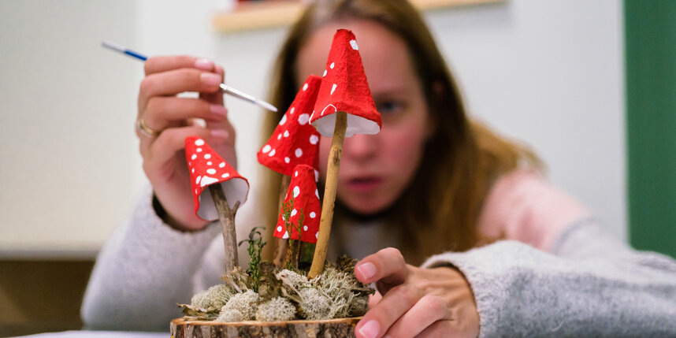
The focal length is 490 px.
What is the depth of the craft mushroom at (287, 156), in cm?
38.9
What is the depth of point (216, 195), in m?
0.383
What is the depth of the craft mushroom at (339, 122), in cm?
35.6
